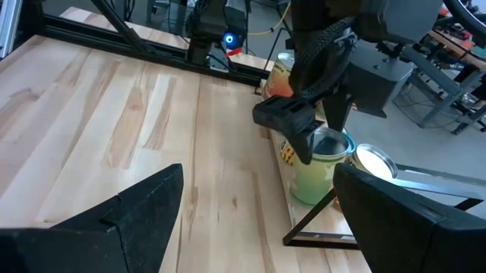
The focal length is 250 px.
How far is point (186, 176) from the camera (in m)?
0.413
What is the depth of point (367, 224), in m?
0.083
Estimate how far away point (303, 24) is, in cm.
24.1
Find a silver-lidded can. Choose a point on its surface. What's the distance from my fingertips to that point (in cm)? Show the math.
Where the fingertips would meet: at (265, 177), depth ≈ 10.9 cm
Silver-lidded can: at (368, 159), depth ≈ 36.1 cm
Ahead = object depth - fingertip depth = 36.1 - 10.9 = 25.2 cm
Right of the fingertips ≈ 17.7 cm
Down from the fingertips ≈ 1.8 cm
Distance = sqrt(ahead^2 + right^2 + down^2) = sqrt(25.2^2 + 17.7^2 + 1.8^2) = 30.8 cm
